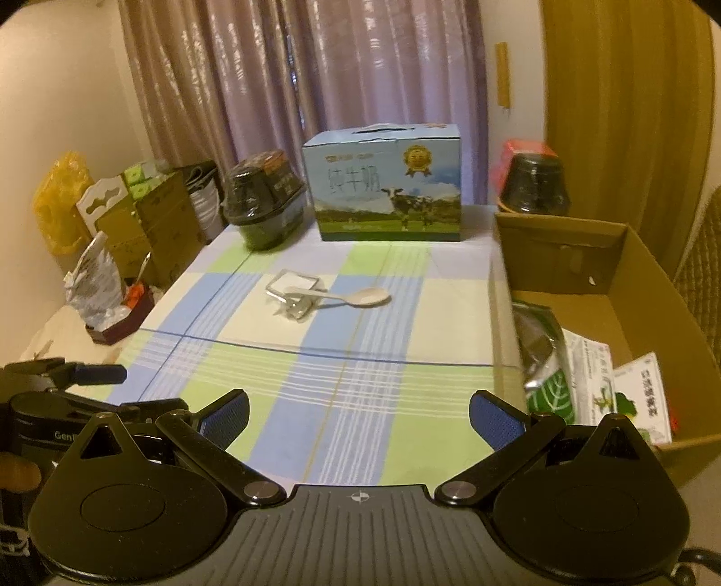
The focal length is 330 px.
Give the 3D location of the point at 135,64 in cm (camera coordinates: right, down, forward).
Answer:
(-125.9, -138.9, 117.6)

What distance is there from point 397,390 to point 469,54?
1.361 meters

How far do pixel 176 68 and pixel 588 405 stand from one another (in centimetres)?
206.3

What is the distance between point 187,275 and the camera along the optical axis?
65.3 centimetres

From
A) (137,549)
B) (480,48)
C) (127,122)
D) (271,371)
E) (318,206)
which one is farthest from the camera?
(127,122)

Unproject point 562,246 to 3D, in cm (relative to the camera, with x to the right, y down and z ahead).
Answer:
(28.1, -9.3, 40.5)

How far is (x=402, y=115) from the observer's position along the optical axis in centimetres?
126.4

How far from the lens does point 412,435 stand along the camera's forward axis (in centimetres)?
33.8

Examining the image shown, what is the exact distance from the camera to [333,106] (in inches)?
50.74

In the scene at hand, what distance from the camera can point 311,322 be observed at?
1.628ft

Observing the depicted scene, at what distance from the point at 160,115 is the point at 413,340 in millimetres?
1967

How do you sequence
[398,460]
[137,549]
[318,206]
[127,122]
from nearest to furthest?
[137,549]
[398,460]
[318,206]
[127,122]

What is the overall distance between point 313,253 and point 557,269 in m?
0.434

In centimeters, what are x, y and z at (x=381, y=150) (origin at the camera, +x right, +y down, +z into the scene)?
(3.5, -26.9, 51.6)

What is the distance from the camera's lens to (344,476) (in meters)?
0.310

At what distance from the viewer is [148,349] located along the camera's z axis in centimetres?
49.7

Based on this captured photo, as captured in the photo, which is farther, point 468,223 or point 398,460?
point 468,223

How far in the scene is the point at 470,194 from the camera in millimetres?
1447

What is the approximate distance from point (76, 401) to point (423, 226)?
0.576 metres

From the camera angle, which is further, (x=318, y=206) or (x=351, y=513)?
(x=318, y=206)

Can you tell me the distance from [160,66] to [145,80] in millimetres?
136

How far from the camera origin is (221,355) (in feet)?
1.533

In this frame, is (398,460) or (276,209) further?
(276,209)
